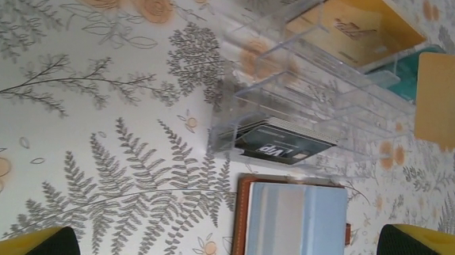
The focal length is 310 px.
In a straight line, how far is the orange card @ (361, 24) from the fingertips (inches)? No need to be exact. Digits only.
7
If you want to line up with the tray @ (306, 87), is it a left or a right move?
right
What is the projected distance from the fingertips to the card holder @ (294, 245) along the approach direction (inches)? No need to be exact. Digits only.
5
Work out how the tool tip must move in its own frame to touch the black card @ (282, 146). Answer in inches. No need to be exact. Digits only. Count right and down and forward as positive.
(2, 2, 6)
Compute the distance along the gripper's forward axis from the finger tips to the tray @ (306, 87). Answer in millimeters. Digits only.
240
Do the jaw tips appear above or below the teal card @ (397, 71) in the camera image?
Below
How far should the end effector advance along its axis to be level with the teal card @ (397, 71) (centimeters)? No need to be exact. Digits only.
18
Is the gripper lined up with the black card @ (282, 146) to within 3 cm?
No
